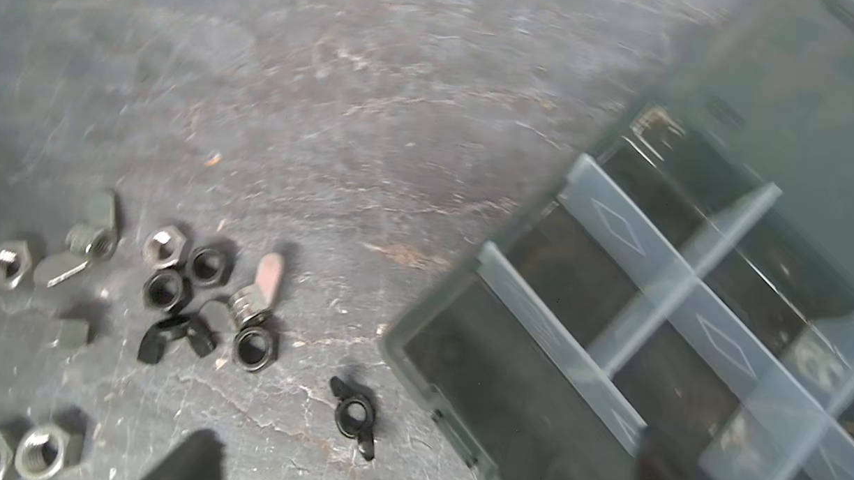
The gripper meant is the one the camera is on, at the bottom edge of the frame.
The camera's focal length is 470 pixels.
(1) Where does the black nut near column 167, row 293 sit laterally compared with the fingertips?
Options: 14.7 cm right | 14.7 cm left
Solution: 14.7 cm left
(2) For this image, determine the depth of the black nut near column 167, row 293.
Options: 26.1 cm | 41.9 cm | 67.3 cm
Solution: 26.1 cm
(3) how much do we shift the wrist sideways to center the fingers on the silver nut near column 50, row 447
Options: 19.3 cm left | 19.3 cm right
Solution: 19.3 cm left
